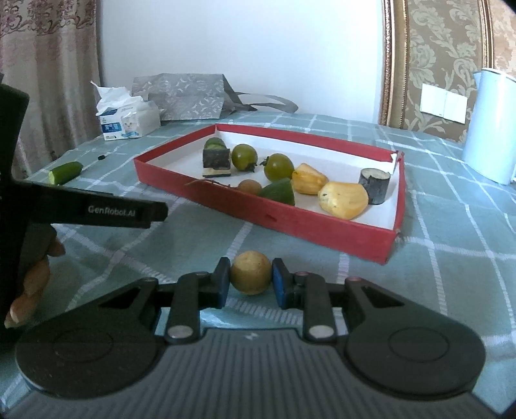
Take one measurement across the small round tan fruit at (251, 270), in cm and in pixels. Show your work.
Real size ~ 2.5 cm
Edges: (251, 250), (251, 295)
Size in the image = 295 - 250 = 45 px
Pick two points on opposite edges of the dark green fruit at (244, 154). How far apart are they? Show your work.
Real size ~ 3.6 cm
Edges: (243, 171), (245, 144)
Size in the image = sqrt((245 - 243)**2 + (171 - 144)**2) = 27 px
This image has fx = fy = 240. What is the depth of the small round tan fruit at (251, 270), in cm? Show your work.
Depth = focal length * real size / size in the image = 240 * 2.5 / 45 = 13.3 cm
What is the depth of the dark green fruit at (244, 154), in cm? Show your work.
Depth = focal length * real size / size in the image = 240 * 3.6 / 27 = 32.0 cm
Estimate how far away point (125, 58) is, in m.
0.854
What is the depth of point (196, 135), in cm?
38.4
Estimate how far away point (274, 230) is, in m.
0.214
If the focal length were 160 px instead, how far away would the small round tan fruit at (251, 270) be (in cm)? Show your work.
Depth = focal length * real size / size in the image = 160 * 2.5 / 45 = 8.9 cm
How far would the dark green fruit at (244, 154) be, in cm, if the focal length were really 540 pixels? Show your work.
Depth = focal length * real size / size in the image = 540 * 3.6 / 27 = 72.0 cm
